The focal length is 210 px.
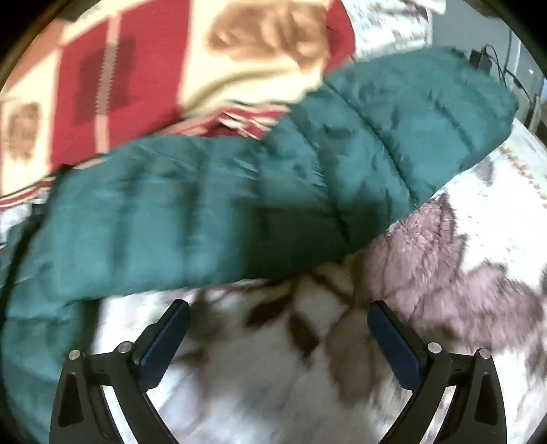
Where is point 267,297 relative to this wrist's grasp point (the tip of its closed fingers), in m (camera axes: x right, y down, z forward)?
(-0.006, -0.001, 0.002)

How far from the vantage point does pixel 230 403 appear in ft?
0.288

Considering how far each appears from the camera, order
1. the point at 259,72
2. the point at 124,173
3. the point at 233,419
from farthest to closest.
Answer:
the point at 259,72 → the point at 124,173 → the point at 233,419

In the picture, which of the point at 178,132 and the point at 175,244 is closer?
the point at 175,244

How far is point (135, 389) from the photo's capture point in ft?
0.140

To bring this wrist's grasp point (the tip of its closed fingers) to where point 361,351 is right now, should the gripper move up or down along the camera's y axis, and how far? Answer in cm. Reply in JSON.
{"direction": "down", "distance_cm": 2.8}

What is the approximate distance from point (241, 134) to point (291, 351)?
0.701 ft

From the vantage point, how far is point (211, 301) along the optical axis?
128 mm

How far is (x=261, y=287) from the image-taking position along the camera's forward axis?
0.446 ft

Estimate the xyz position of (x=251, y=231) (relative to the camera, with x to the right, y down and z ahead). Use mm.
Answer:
(-14, -6, 122)

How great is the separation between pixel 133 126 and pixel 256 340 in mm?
287

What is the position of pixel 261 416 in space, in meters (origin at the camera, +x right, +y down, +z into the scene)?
(-0.008, 0.093, 0.084)

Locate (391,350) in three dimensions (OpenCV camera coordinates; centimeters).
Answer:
(5.3, 5.0, 7.7)

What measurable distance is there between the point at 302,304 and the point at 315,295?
0.034 feet

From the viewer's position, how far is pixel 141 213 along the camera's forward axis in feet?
0.363

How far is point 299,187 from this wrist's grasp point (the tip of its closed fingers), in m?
0.076

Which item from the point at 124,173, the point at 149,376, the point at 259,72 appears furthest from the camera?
the point at 259,72

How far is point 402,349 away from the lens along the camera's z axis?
6.8cm

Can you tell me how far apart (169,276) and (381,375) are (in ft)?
0.437

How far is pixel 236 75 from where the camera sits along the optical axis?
7.33 inches

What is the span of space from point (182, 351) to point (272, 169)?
0.141 meters

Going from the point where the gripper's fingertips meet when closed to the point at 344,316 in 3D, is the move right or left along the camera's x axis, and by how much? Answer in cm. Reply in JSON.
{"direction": "right", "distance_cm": 4.2}

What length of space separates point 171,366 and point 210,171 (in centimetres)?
13.9

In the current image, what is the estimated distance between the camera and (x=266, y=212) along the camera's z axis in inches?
5.16

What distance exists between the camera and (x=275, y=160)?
0.522ft

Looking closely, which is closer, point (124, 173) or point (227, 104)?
point (124, 173)

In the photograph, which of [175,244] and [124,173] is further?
[124,173]
